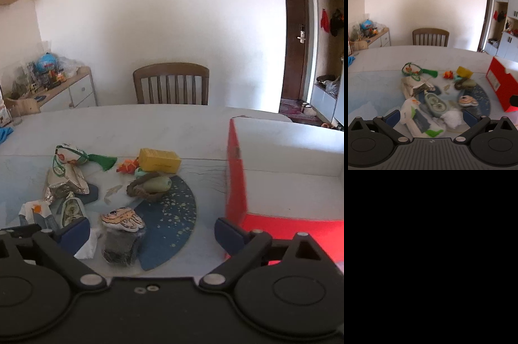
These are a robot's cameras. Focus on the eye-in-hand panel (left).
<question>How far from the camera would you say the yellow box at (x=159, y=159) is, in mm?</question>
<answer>365</answer>
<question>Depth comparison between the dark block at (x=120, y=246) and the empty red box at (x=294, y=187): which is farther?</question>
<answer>empty red box</answer>
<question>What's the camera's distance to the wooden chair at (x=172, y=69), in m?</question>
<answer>1.116</answer>
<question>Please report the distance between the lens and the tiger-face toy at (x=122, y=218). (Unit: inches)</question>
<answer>11.2</answer>
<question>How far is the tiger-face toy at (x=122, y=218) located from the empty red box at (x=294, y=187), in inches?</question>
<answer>12.3</answer>
